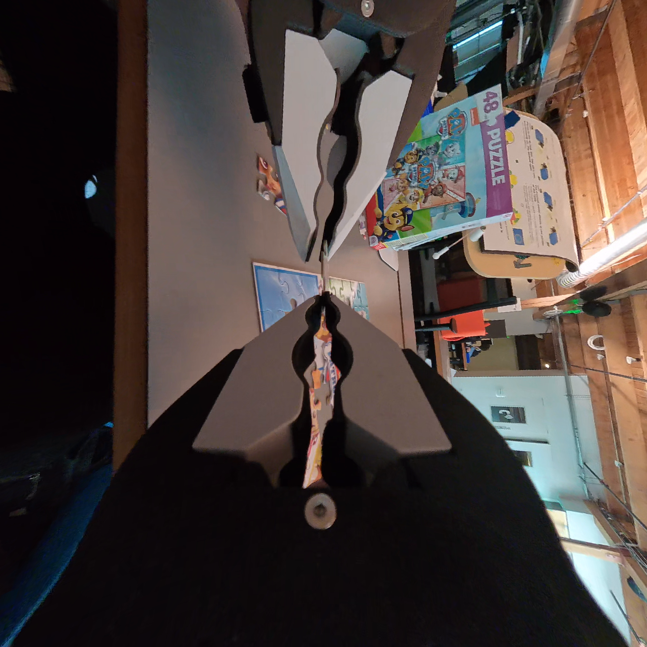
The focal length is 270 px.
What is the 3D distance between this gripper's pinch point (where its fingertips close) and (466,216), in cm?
36.1

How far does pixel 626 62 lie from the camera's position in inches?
153.07

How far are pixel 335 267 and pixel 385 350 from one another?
0.262 meters

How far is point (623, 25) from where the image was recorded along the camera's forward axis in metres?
3.831

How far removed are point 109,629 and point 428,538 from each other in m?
0.048

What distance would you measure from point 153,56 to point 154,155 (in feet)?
0.195

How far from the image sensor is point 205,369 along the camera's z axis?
16.3 cm

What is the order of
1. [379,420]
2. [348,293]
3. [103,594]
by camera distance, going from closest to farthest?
[103,594], [379,420], [348,293]

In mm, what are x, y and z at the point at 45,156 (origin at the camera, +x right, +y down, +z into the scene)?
(-208, -125, 203)

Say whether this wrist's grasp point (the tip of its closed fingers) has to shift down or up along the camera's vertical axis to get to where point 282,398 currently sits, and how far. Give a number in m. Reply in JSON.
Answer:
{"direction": "down", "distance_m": 0.036}

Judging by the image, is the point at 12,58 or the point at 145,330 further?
the point at 12,58

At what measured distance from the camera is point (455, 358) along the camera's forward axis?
4.249 metres

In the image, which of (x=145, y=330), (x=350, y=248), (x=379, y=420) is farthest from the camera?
(x=350, y=248)

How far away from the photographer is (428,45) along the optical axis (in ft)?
0.424

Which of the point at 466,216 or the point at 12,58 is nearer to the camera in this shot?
the point at 12,58

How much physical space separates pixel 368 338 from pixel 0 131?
0.282 m

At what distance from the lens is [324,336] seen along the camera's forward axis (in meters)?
0.296

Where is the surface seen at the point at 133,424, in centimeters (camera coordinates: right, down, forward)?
(-9.1, 4.8, 13.0)

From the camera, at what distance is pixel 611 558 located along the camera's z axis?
4.614 m

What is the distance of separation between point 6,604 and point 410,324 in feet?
2.833

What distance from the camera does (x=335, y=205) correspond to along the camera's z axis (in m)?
0.162

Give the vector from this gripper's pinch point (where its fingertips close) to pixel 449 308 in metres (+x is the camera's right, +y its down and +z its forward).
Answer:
(0.723, -0.071, 1.404)

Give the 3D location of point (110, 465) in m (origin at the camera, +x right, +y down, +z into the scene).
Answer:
(-0.413, 0.276, 0.527)

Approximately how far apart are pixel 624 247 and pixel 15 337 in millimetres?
5234

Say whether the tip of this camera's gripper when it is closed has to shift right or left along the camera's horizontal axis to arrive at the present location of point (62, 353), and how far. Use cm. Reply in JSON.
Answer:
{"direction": "left", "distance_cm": 20.0}

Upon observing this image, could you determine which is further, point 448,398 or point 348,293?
point 348,293

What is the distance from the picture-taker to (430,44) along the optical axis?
0.425 feet
